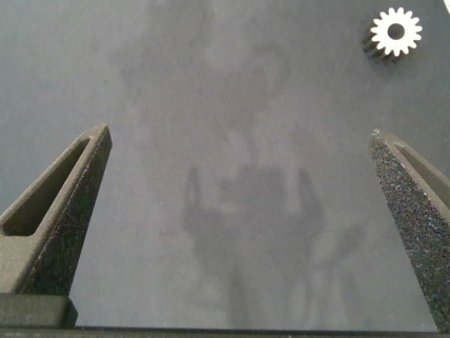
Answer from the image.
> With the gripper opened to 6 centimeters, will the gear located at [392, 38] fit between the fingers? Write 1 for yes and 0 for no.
1
